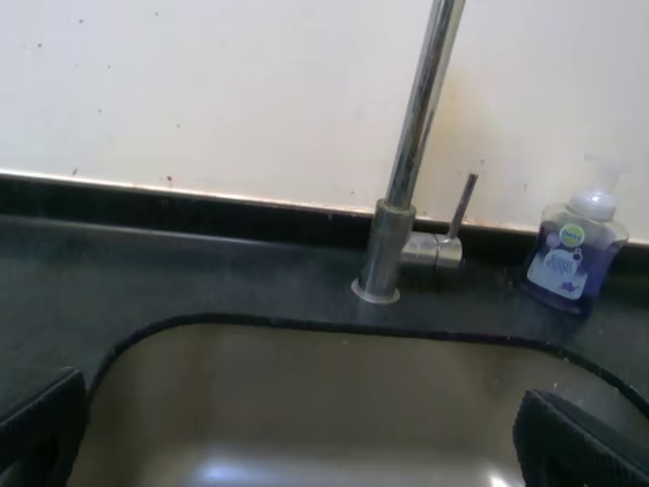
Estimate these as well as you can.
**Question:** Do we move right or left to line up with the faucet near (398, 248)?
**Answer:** The answer is right.

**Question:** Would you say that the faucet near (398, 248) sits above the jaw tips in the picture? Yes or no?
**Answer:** Yes.

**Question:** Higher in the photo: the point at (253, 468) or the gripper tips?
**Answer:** The gripper tips are higher in the photo.

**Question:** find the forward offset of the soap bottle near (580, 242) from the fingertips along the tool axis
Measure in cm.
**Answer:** Roughly 31.2 centimetres ahead of the tips.

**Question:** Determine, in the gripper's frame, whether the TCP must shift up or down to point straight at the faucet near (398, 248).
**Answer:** In the gripper frame, the vertical direction toward the faucet near (398, 248) is down.

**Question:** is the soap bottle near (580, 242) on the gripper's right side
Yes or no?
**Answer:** yes

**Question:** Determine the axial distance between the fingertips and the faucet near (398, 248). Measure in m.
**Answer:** Around 0.280 metres to go.

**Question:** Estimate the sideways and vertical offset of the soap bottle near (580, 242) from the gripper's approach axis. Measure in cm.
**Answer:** You'd move 26.4 centimetres to the right and 12.1 centimetres down.

